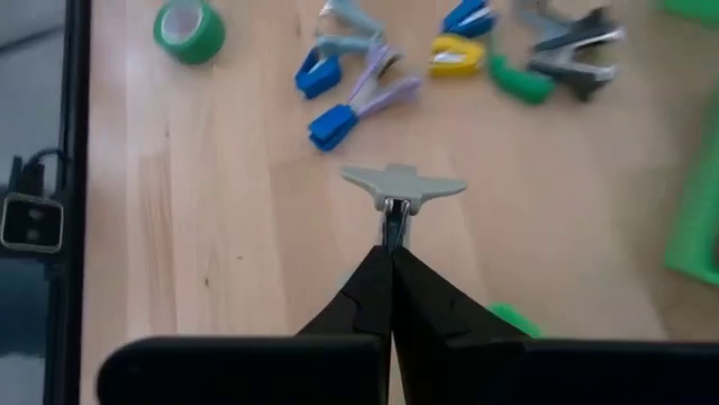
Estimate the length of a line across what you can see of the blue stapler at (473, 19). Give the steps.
Physical size ≈ 3.8 cm
Opposite edges: (445, 19), (495, 19)
Size in pixels = 495 - 445 = 50 px
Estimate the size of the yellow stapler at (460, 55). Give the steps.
Physical size ≈ 3.8 cm
Opposite edges: (433, 55), (484, 55)
Size in pixels = 484 - 433 = 51 px
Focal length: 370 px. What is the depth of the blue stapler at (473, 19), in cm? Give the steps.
Distance = focal length × physical size / size in pixels = 370 × 3.8 / 50 = 28.1 cm
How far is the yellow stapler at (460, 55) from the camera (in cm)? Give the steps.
Distance = focal length × physical size / size in pixels = 370 × 3.8 / 51 = 27.6 cm
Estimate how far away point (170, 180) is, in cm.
32.0
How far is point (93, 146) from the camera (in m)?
0.350
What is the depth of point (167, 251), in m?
0.304
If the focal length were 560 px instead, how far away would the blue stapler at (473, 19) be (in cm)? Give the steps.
Distance = focal length × physical size / size in pixels = 560 × 3.8 / 50 = 42.6 cm
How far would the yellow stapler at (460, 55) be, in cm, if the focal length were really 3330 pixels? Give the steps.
Distance = focal length × physical size / size in pixels = 3330 × 3.8 / 51 = 248.1 cm
